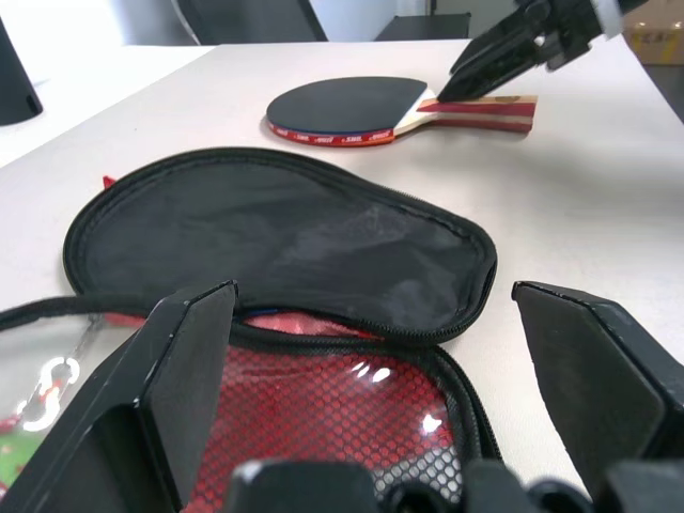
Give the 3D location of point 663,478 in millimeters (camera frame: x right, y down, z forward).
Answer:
(39, 27, 50)

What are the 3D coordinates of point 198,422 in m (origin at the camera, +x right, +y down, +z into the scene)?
(-0.026, 0.029, 0.075)

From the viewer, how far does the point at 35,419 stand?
6.75 inches

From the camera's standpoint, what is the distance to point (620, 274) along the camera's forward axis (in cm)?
22.2

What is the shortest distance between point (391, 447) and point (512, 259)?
134mm

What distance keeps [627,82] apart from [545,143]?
0.549ft

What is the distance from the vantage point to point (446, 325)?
0.602ft

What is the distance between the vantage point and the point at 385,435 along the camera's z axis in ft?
0.505

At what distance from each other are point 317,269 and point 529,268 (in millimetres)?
115

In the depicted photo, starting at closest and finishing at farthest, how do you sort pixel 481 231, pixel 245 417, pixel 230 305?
pixel 230 305
pixel 245 417
pixel 481 231

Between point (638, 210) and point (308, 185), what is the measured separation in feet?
0.704

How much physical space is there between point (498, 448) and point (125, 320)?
0.582 feet

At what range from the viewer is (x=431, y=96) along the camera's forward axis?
0.394 metres

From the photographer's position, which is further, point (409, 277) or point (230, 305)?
point (409, 277)

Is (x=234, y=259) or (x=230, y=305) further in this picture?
(x=234, y=259)

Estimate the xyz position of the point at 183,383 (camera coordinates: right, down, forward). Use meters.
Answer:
(-0.026, 0.021, 0.070)

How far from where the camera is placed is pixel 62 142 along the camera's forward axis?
411 millimetres

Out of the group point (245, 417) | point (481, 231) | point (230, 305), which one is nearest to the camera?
point (230, 305)

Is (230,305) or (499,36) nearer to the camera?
(230,305)

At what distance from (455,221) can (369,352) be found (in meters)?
0.108

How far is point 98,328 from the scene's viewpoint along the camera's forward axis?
0.208m

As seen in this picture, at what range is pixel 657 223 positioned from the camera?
0.250m

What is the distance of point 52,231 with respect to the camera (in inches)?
11.18
